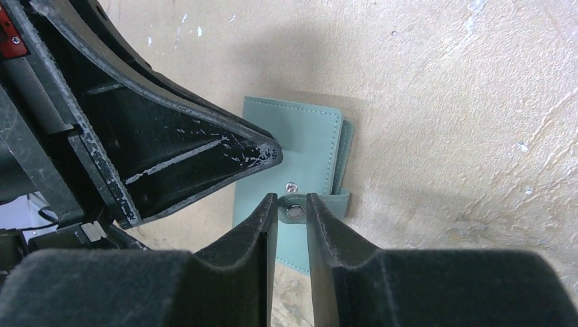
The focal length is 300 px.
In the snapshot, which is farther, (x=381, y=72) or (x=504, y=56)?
(x=381, y=72)

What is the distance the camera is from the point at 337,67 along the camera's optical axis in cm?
17.0

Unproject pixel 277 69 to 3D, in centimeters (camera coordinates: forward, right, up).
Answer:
(19.3, -1.1, 6.4)

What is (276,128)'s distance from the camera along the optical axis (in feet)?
0.60

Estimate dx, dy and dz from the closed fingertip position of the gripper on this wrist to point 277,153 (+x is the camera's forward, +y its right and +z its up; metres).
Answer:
(0.013, -0.008, 0.023)

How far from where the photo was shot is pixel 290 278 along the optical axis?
22.3 cm

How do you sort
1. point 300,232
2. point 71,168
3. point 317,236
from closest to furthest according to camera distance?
1. point 317,236
2. point 71,168
3. point 300,232

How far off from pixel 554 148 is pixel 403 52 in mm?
78

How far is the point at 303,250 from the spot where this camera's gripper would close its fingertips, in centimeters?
5.8

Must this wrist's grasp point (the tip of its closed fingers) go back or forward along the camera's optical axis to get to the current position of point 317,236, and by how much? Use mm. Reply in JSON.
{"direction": "back", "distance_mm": 55}

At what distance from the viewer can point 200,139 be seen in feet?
0.48

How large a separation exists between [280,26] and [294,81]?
0.117 feet

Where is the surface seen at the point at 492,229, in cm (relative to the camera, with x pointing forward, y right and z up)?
(13.9, 9.4, -2.9)

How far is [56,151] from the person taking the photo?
0.11m

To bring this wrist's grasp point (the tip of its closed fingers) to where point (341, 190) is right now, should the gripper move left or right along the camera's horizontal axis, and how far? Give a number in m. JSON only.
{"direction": "right", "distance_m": 0.030}

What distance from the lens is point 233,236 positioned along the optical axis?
90 millimetres

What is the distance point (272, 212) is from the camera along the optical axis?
121mm

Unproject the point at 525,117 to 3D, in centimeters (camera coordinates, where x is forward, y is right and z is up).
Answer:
(12.5, 9.8, 2.2)

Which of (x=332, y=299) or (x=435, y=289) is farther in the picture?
(x=332, y=299)

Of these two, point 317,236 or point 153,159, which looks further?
point 153,159

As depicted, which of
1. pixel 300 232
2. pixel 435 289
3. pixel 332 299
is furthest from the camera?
pixel 300 232

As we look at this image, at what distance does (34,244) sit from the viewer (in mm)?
367

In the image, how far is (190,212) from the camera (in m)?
0.28

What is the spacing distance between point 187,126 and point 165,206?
1.63 inches

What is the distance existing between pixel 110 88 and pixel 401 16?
0.451 ft

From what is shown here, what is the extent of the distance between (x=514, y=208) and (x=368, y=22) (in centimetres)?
11.5
